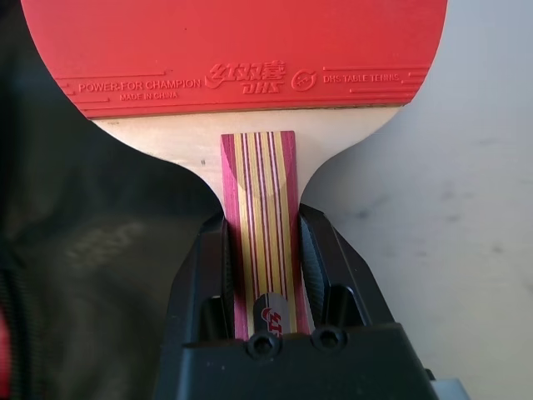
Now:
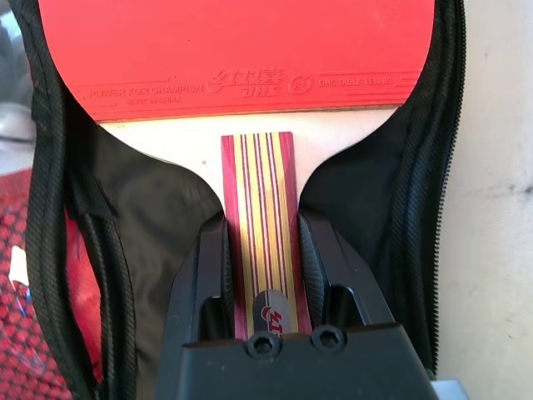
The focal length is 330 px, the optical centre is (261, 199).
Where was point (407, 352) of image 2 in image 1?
on the gripper
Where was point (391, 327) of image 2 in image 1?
on the gripper
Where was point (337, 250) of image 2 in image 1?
on the gripper
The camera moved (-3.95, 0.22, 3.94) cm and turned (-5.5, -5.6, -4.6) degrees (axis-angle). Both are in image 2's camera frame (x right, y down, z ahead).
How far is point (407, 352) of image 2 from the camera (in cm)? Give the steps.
In image 1: it moves with the camera, so can't triangulate
Depth by eye ~ 6.0 cm
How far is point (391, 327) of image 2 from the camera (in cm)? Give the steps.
In image 1: it moves with the camera, so can't triangulate
Depth by eye ~ 6.4 cm
